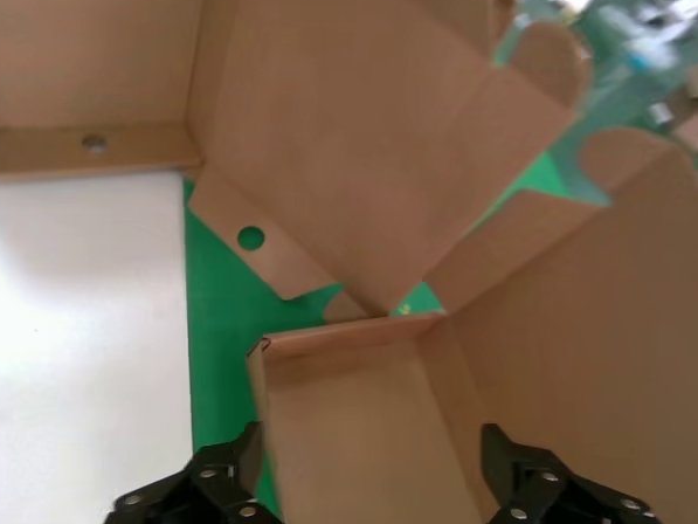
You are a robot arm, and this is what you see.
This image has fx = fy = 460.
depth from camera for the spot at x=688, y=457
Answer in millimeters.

251 mm

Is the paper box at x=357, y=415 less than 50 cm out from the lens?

yes

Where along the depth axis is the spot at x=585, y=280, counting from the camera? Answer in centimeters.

30.0 cm

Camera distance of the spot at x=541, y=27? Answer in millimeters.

223 mm

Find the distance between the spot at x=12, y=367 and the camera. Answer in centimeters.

29.8 cm

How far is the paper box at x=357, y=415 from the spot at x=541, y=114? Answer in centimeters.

27.4 cm

